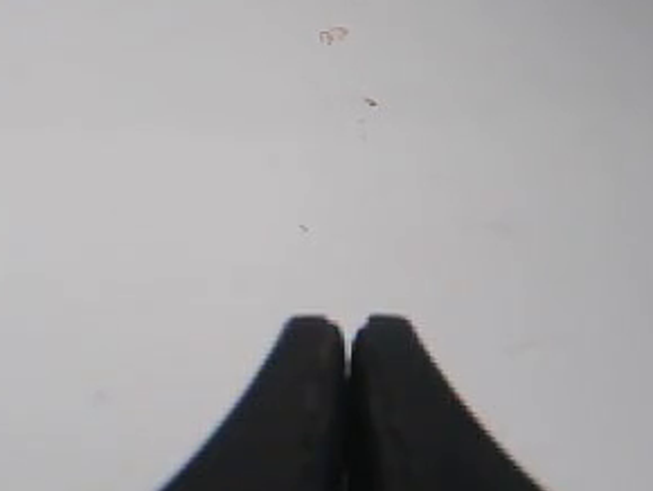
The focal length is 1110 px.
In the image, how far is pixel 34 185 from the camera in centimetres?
45.8

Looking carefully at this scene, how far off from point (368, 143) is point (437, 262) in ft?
0.28

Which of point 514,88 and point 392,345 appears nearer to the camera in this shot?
point 392,345

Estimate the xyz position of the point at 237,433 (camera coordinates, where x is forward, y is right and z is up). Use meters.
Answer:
(0.091, -0.007, -0.015)

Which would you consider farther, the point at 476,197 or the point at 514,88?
the point at 514,88

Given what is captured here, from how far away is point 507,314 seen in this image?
1.307ft

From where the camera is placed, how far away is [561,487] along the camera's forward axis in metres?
0.34

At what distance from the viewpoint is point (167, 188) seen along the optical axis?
45.7cm

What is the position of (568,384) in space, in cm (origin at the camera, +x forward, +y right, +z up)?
(37.2, 8.0, -4.5)

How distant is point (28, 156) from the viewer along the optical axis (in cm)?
47.5

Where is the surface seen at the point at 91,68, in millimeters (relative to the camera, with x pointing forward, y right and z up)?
(536, -115, 86)

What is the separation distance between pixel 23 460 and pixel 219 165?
166 mm

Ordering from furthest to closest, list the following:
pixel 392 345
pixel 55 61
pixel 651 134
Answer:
pixel 55 61 → pixel 651 134 → pixel 392 345

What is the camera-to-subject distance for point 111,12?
1.919 ft

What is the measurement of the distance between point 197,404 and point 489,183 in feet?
0.54

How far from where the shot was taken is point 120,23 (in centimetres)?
57.3

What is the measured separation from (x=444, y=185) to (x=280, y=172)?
0.227ft

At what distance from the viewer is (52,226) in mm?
437

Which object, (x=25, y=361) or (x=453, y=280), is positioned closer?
(x=25, y=361)

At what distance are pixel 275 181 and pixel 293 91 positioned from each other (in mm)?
74

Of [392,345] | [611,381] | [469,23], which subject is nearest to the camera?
[392,345]

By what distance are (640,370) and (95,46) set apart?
1.043ft

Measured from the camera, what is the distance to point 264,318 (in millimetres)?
395
